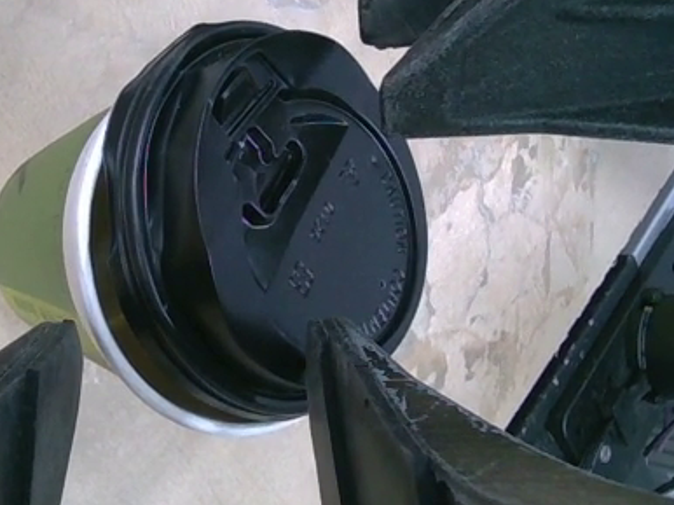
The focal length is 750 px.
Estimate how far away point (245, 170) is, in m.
0.15
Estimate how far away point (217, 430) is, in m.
0.16
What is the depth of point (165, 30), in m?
0.28
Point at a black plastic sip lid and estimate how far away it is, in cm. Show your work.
Pixel: (262, 182)
Endpoints: (261, 27), (261, 420)
Size in pixels = 420 - 27 = 393 px
Actual size ≈ 8.3 cm
Depth = focal length · actual size / size in pixels = 750 · 8.3 / 393 = 15.8 cm
